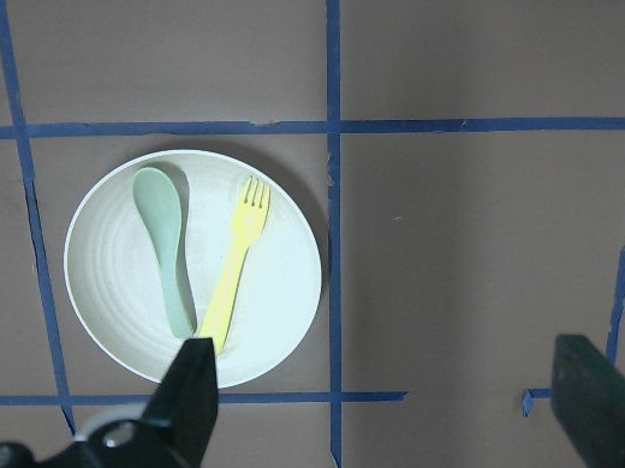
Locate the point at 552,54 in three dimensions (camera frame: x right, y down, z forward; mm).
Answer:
(177, -133, 403)

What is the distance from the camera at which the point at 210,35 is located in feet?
1.349

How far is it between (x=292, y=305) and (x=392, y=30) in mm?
229

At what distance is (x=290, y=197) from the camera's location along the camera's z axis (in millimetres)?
424

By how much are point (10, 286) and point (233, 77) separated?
0.840 ft

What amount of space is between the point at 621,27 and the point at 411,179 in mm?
189

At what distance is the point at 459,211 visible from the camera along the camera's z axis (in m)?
0.443

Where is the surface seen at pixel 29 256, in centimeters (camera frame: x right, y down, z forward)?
(-23.0, 1.8, 47.1)

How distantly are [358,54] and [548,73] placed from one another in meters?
0.143

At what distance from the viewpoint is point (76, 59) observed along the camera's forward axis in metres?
0.421

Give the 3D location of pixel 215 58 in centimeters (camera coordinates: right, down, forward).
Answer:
(-7.1, -13.0, 41.6)

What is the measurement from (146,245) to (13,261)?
0.361 ft

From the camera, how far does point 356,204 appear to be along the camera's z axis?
1.462 ft

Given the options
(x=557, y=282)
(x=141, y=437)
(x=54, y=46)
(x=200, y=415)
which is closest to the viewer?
(x=141, y=437)

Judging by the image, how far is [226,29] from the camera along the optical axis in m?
0.409

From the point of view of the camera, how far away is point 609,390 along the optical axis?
0.370ft

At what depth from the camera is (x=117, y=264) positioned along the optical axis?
46.8cm

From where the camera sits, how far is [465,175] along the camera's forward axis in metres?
0.434

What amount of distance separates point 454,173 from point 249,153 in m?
0.161

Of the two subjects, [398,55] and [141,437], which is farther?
[398,55]

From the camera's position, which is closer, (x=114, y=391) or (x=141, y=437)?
(x=141, y=437)

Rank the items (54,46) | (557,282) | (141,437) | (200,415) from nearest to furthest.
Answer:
(141,437) → (200,415) → (54,46) → (557,282)

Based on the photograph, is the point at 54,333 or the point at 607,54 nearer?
the point at 607,54
